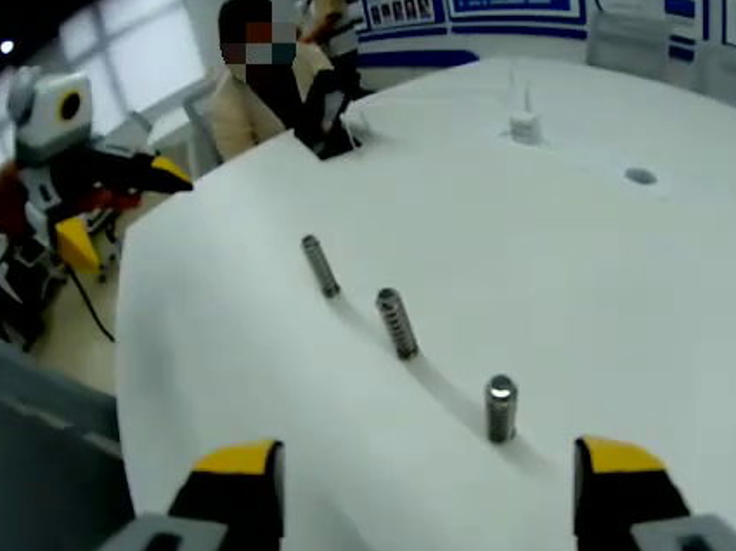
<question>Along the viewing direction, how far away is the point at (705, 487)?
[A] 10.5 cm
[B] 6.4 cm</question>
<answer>[A]</answer>
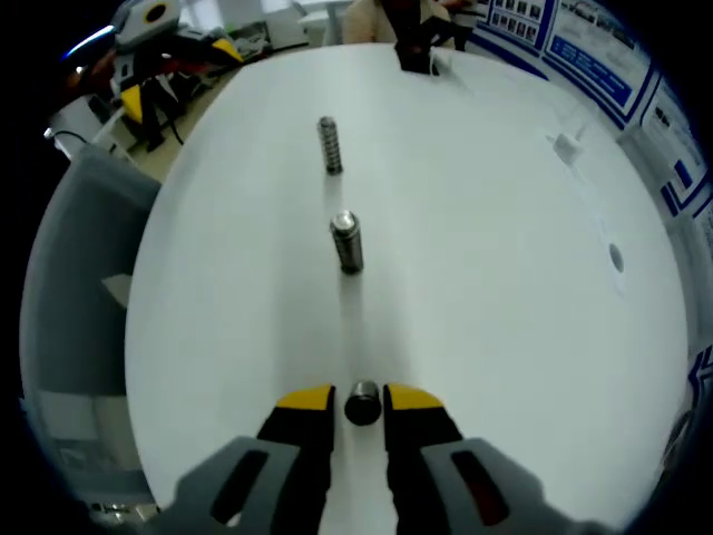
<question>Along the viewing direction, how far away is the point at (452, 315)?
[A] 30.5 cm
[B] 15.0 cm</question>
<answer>[B]</answer>
